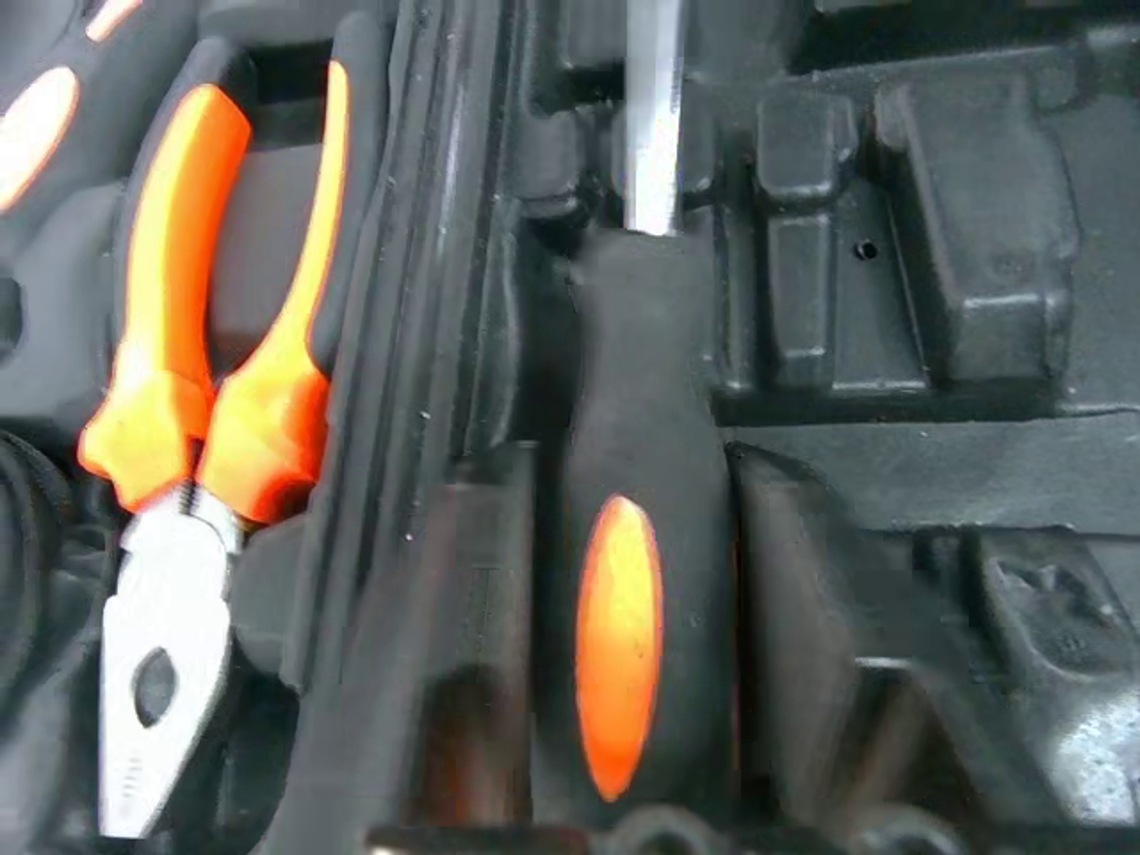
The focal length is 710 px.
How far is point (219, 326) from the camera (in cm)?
12.7
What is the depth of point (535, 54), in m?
0.128
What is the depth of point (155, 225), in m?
0.127
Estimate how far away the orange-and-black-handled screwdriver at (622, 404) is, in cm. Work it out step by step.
True span ~ 1.6 cm
Edge pixels: (576, 407), (707, 401)
Apparent span = sqrt((707 - 576)**2 + (407 - 401)**2) = 131 px
Depth = focal length * true span / apparent span = 710 * 1.6 / 131 = 8.7 cm
